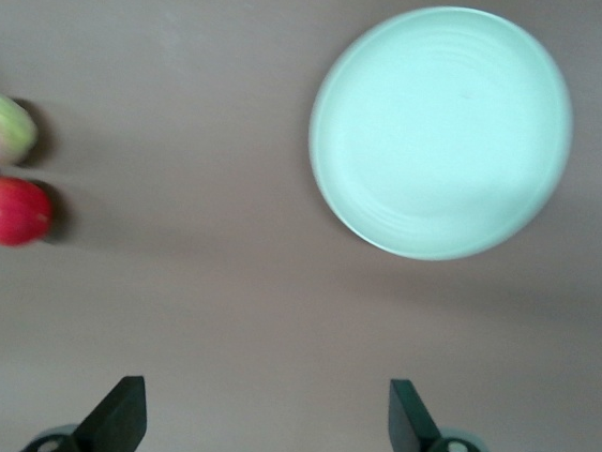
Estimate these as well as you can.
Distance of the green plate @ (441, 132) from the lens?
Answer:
15.7 inches
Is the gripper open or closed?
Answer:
The gripper is open.
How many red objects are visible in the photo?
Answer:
One red object.
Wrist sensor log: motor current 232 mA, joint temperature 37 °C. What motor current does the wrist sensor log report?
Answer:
232 mA.
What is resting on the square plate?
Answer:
The plate is round rather than square, and nothing is resting on it.
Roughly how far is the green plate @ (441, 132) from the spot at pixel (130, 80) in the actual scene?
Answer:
12.7 inches
